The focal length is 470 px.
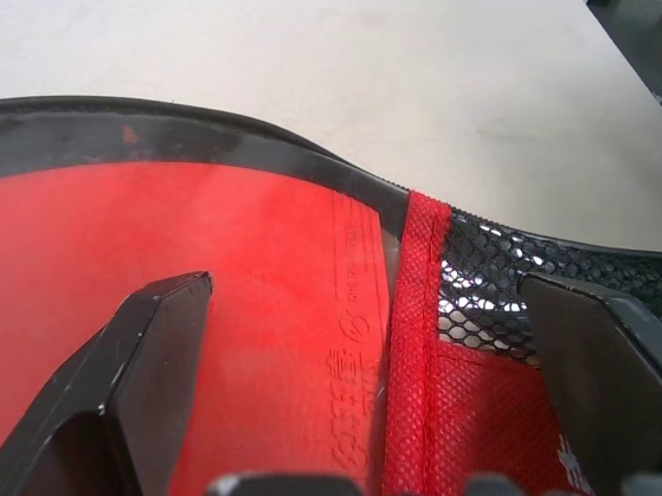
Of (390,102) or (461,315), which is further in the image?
(390,102)

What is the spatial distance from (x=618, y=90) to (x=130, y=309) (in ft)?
0.79

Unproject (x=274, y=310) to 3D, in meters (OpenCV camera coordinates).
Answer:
(-0.013, 0.015, 0.108)

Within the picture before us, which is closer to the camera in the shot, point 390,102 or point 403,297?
point 403,297

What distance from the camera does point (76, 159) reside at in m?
0.13

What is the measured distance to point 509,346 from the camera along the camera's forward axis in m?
0.10

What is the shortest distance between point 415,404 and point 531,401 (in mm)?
26

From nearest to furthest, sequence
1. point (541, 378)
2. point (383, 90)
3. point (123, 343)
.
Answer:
point (123, 343) < point (541, 378) < point (383, 90)

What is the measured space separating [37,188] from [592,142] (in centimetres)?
19.7

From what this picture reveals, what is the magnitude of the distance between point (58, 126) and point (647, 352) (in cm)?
14.5

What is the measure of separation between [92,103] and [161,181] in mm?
32

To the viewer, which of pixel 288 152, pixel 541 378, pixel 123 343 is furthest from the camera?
pixel 288 152

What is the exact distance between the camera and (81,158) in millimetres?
130

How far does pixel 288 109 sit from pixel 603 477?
0.15m

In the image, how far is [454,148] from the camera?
0.17 meters

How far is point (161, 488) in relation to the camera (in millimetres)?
67

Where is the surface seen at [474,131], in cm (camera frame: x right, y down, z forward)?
(5.5, -4.5, 18.1)

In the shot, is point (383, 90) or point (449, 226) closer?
point (449, 226)

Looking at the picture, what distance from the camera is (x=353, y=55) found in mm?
209

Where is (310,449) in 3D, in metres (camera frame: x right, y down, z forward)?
(-0.004, 0.040, 0.090)

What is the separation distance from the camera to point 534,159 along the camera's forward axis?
17.3cm

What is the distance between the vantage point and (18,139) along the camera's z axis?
0.410 feet

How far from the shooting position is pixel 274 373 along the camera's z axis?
9.8 centimetres
